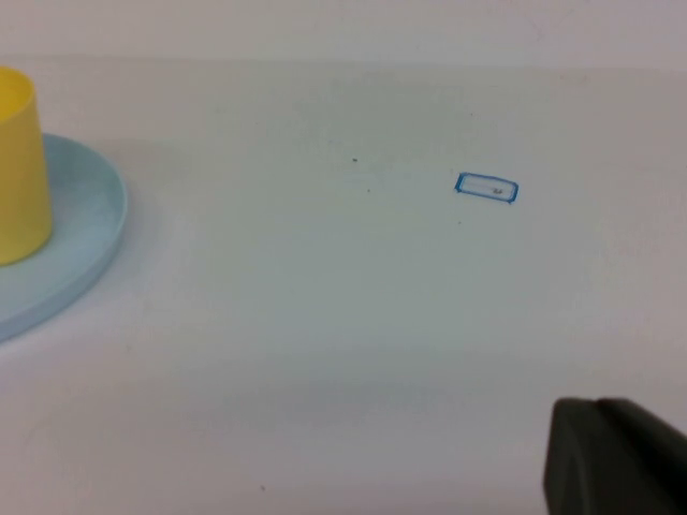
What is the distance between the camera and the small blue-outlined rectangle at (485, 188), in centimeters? ~39.1 centimeters.
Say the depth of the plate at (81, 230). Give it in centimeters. ~33.9 centimeters.
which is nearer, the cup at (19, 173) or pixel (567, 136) The cup at (19, 173).
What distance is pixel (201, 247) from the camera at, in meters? ~0.331 meters.
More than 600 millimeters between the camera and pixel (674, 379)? No.
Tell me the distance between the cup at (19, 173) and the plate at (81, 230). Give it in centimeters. ~5.7 centimeters.
